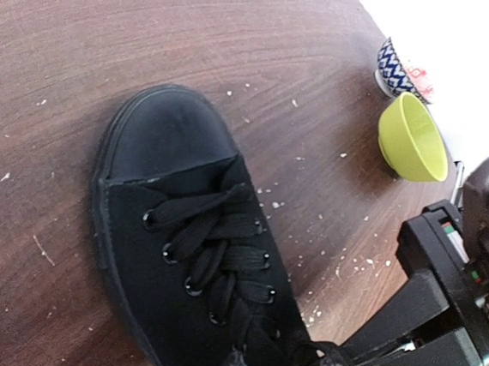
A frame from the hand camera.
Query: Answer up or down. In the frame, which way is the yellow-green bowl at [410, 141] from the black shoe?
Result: up
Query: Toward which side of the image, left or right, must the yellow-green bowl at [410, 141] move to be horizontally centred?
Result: left
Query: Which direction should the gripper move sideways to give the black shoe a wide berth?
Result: right
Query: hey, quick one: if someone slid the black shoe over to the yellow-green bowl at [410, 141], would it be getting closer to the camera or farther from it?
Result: farther
